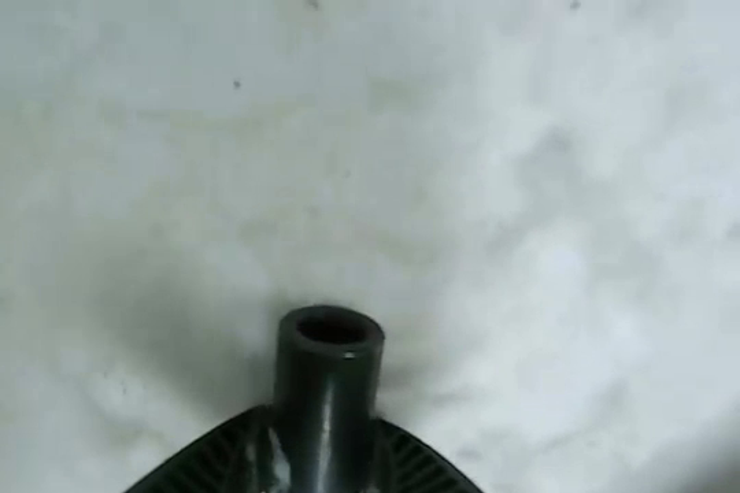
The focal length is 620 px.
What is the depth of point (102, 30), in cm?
8.8
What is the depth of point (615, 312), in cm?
10.1
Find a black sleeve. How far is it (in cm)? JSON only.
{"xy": [328, 382], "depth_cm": 9.7}
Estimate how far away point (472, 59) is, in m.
0.087
